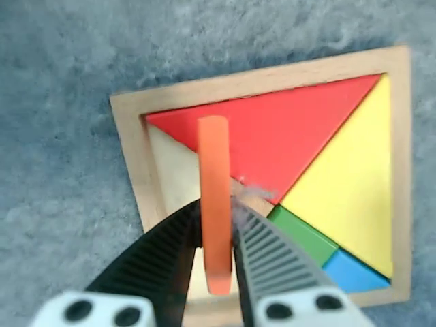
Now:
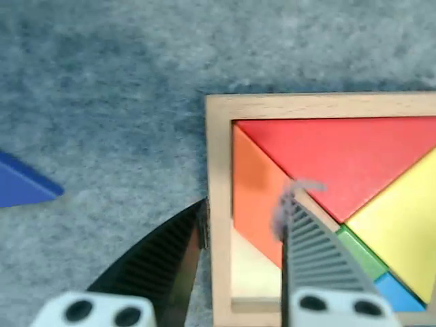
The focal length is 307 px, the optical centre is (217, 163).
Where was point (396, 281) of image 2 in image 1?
[351, 258]
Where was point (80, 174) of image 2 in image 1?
[8, 194]
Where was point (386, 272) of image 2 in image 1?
[337, 250]
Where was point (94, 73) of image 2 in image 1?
[1, 90]
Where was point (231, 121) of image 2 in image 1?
[141, 116]
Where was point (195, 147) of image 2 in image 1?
[116, 149]
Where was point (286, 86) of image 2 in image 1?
[194, 73]
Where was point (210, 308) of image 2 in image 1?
hidden
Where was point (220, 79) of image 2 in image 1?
[126, 77]
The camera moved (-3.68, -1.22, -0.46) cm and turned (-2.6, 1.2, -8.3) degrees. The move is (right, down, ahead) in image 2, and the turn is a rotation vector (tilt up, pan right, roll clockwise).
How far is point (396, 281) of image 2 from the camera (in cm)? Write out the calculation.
In image 1: (351, 258)
Lens distortion: small
Without the rotation = (351, 258) rotated by (2.6, -1.2, 8.3) degrees = (328, 260)
Disparity in x = 328 − 396 = -68 px
Pixels from centre = 328 − 217 = 111 px
Depth = (focal length × move right − pixels from centre × move ahead) / disparity = (307 × (-3.68) − 111 × (-0.46)) / (-68) = (-1129.76 − (-51.06)) / (-68) = -1078.7 / (-68) = 15.9 cm
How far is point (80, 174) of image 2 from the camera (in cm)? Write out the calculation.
In image 1: (8, 194)
Lens distortion: small
Without the rotation = (8, 194) rotated by (2.6, -1.2, 8.3) degrees = (-3, 149)
Disparity in x = -3 − 80 = -83 px
Pixels from centre = -3 − 217 = -220 px
Depth = (focal length × move right − pixels from centre × move ahead) / disparity = (307 × (-3.68) − (-220) × (-0.46)) / (-83) = (-1129.76 − 101.2) / (-83) = -1230.96 / (-83) = 14.8 cm
